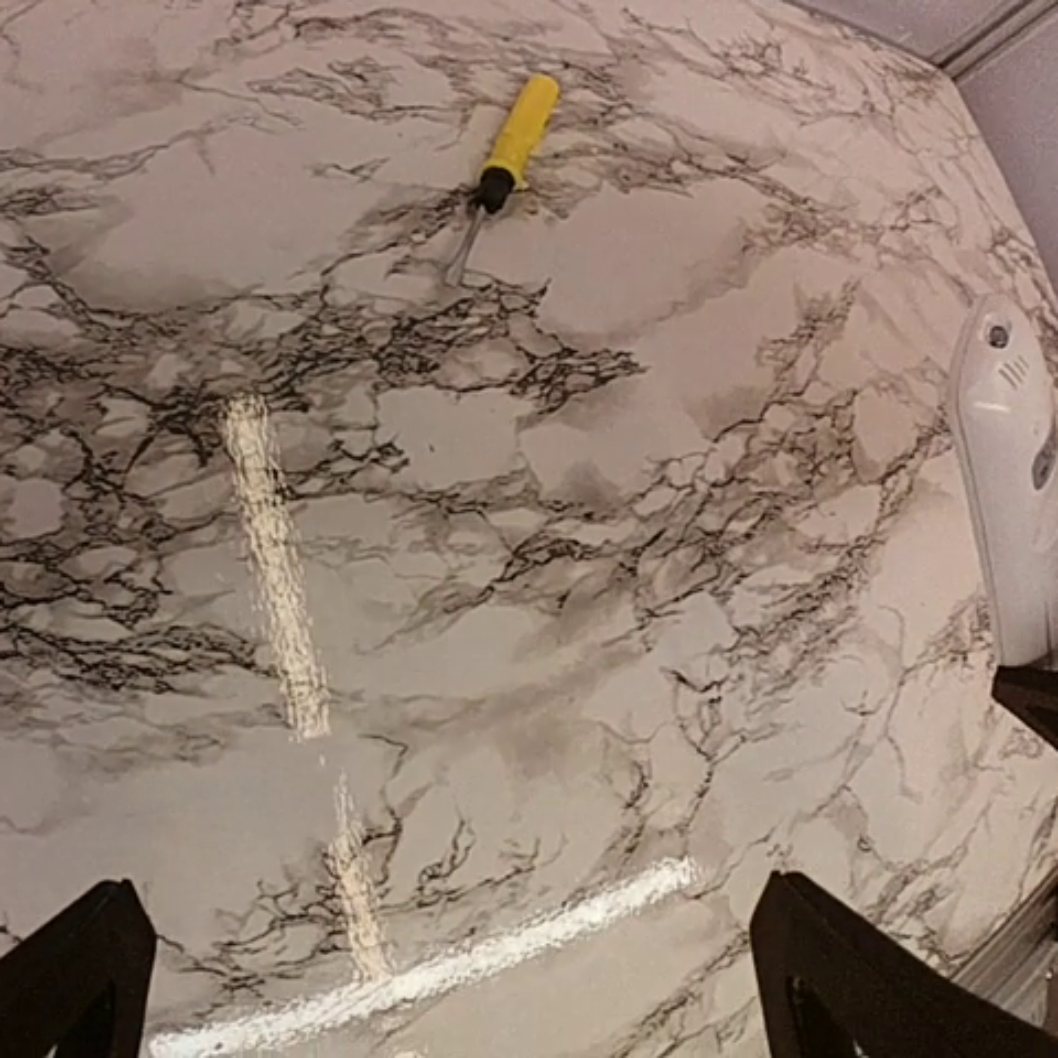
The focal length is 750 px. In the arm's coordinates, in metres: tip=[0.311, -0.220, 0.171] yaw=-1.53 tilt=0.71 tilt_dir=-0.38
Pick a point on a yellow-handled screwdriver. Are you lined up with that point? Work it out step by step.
Yellow-handled screwdriver: at (501, 177)
Going straight down, the gripper lands at: (301, 799)
Offset right in the image ≈ 0.074 m
Offset up in the image ≈ 0.252 m
Image right, in the arm's axes = (cos(yaw), sin(yaw)) = (cos(-1.53), sin(-1.53)) = (0.041, -0.999)
Image up, in the arm's axes = (-sin(yaw), cos(yaw)) = (0.999, 0.041)
Move = offset right × image right + offset up × image up = 0.074 × (0.041, -0.999) + 0.252 × (0.999, 0.041) = (0.255, -0.064) m
New position = tip + move = (0.311, -0.220) + (0.255, -0.064) = (0.566, -0.284) m
Distance to move = √(0.255² + (-0.064)²) = 0.263 m
Lined up (within 0.02 m)? 0.263 ≥ 0.02, so no
